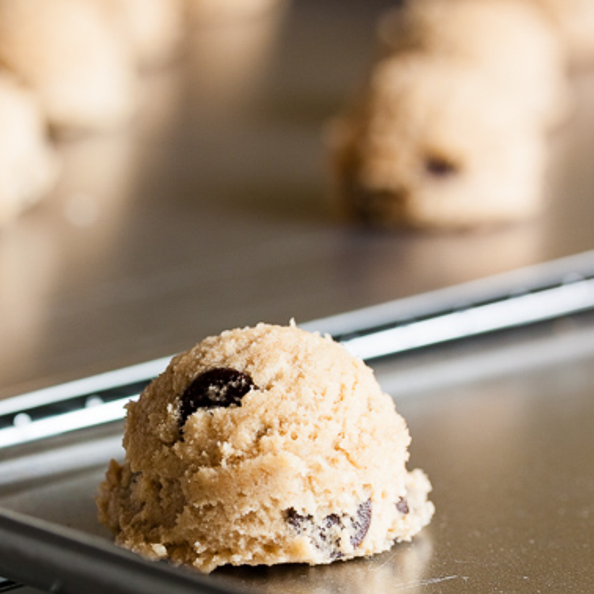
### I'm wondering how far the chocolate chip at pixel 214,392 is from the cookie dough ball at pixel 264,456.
0.011 m.

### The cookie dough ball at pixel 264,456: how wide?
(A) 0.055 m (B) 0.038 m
B

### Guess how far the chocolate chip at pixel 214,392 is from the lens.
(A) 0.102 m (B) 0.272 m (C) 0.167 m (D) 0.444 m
B

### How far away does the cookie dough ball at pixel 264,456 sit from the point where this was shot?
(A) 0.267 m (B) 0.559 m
A

